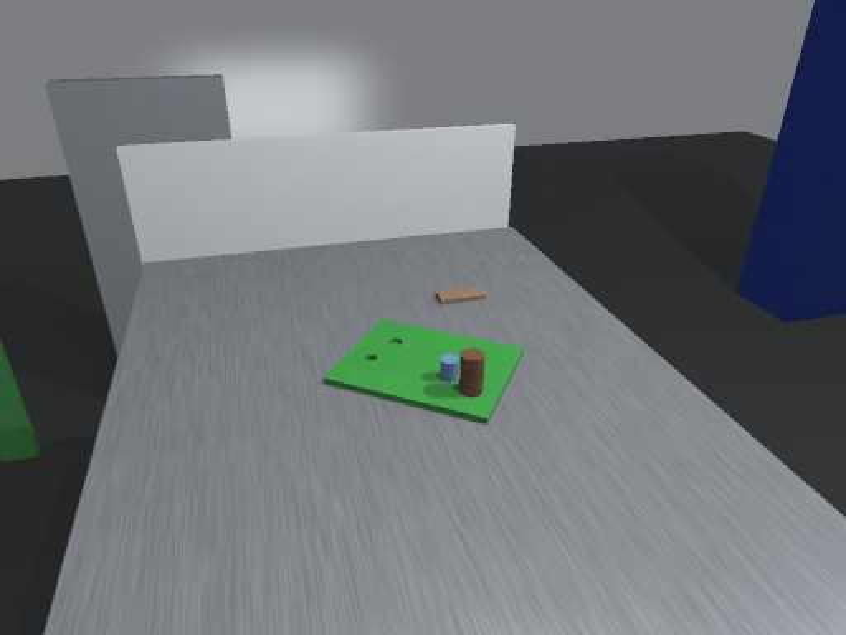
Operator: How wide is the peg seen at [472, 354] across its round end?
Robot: ~2.9 cm
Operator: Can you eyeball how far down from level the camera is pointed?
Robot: ~28°
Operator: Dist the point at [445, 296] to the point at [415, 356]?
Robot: ~18.2 cm
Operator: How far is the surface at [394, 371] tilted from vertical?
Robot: ~90°
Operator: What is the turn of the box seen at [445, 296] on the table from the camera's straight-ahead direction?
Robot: ~74°
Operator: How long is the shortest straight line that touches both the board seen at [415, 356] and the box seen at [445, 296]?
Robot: ~9.1 cm
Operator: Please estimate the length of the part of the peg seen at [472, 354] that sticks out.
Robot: ~5.2 cm
